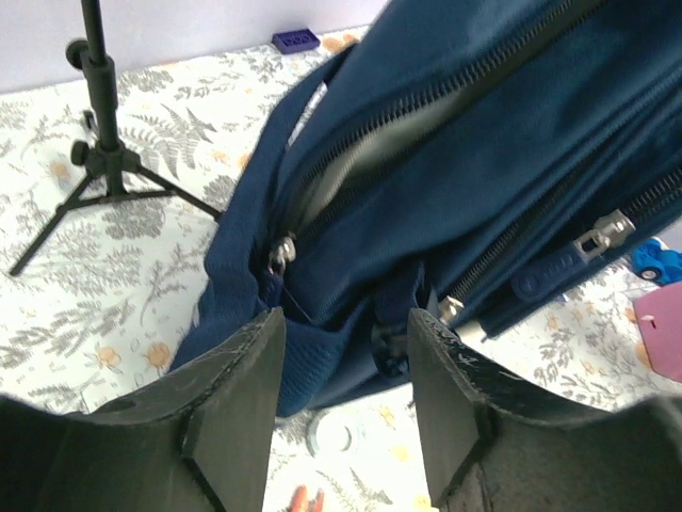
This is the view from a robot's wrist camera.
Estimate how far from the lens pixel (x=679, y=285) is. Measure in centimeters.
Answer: 55.2
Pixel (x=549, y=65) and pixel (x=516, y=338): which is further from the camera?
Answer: pixel (x=516, y=338)
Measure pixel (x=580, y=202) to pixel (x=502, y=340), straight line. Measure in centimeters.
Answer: 37.3
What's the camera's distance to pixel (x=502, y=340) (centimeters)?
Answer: 49.9
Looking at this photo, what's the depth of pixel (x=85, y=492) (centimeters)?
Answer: 4.6
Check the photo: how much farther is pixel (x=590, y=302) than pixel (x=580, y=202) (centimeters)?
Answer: 42.3
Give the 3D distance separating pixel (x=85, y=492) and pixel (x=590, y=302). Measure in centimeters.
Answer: 63.7
